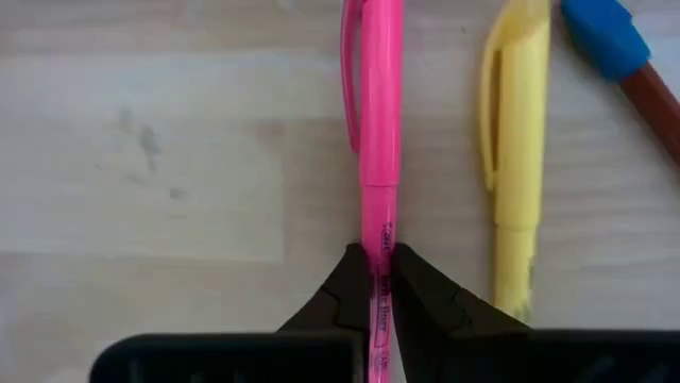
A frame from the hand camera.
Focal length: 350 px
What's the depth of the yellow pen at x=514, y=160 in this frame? 0.087 m
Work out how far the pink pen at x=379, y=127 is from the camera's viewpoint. 0.089 m
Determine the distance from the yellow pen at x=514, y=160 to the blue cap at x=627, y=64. 0.036 m
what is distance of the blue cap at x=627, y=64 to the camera 0.085 m
